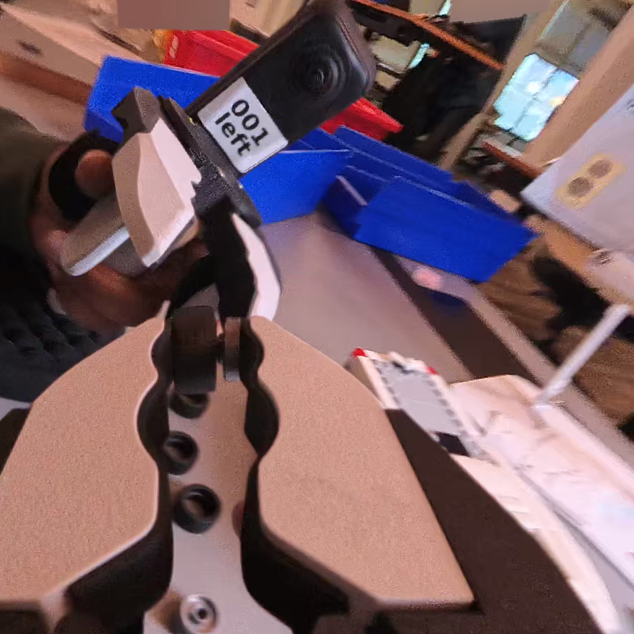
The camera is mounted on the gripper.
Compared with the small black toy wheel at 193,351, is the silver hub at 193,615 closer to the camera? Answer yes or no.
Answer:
no
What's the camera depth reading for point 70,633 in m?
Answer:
0.051
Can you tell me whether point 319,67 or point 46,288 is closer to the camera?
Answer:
point 319,67
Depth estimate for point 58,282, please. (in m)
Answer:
0.226
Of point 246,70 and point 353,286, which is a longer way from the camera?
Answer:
point 353,286
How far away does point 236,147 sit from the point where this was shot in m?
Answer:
0.263
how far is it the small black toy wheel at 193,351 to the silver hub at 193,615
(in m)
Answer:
0.142
